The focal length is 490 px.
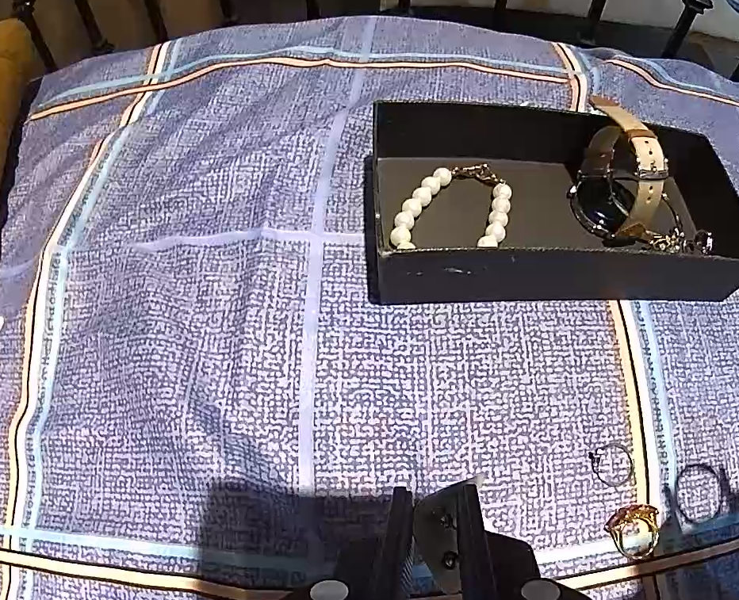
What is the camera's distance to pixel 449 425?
0.196m

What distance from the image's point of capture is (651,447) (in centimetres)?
18.7

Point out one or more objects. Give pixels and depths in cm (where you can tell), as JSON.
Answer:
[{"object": "thin silver ring", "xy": [614, 464]}, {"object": "small chain", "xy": [680, 241]}, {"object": "beige-strap watch", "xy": [621, 181], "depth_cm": 26.3}, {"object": "dark ring", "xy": [700, 492]}, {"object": "black jewelry box", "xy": [557, 280], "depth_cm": 20.8}, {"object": "gold ring", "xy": [634, 530]}]

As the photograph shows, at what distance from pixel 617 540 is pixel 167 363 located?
0.699ft

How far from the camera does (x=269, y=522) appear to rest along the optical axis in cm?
17.5

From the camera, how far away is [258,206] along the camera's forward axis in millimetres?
248

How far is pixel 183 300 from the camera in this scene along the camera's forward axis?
226 mm

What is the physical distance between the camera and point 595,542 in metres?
0.168

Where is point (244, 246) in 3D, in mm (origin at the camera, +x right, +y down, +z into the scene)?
(-62, -28, 236)

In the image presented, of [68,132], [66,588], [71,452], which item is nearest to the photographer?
[66,588]

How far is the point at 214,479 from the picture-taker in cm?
18.4

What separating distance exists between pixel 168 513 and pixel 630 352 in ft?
0.735

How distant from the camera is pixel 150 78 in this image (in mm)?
321

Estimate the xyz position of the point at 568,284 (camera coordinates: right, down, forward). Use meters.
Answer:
(0.091, -0.009, 0.211)

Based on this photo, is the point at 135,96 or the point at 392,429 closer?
the point at 392,429

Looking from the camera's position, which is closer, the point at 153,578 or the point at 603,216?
the point at 153,578

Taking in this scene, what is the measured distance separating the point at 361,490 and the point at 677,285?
0.182 metres

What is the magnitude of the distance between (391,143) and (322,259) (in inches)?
3.03
